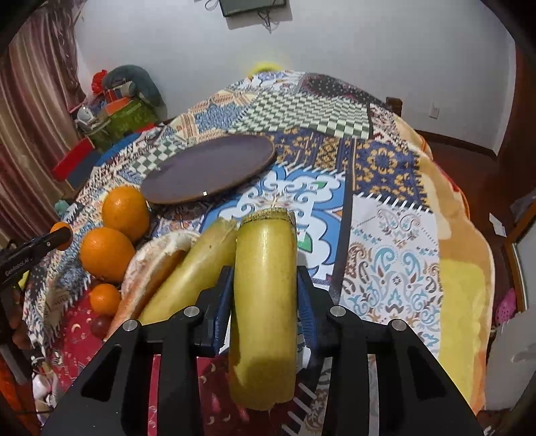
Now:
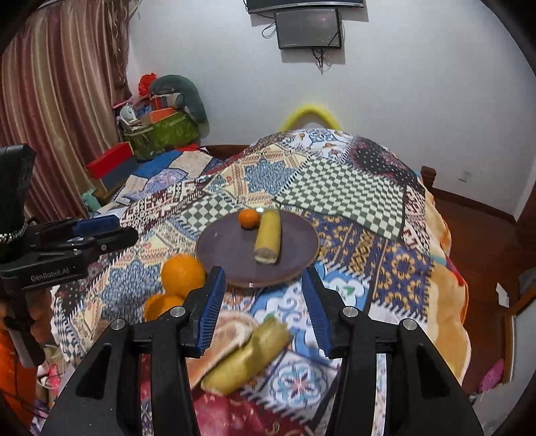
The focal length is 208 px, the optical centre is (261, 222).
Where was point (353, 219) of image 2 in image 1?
[313, 128]
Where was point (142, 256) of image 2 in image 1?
[94, 215]
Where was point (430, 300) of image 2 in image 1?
[426, 191]
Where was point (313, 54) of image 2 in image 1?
[259, 16]
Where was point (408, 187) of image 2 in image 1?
[371, 104]
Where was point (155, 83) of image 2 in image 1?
[107, 78]
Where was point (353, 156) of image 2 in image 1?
[307, 85]
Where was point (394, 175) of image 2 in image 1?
[353, 96]
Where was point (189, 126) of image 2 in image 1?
[146, 111]
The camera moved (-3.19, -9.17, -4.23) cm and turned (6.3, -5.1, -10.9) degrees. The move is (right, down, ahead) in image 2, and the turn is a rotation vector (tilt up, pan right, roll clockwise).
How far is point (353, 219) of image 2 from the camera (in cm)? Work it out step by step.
Match in image 1: (313, 128)
Lens distortion: too large to triangulate
Depth by eye ~ 35.3 cm
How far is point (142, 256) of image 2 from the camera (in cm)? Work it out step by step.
Match in image 1: (94, 215)
Lens distortion: too large to triangulate
Depth by eye ~ 32.3 cm
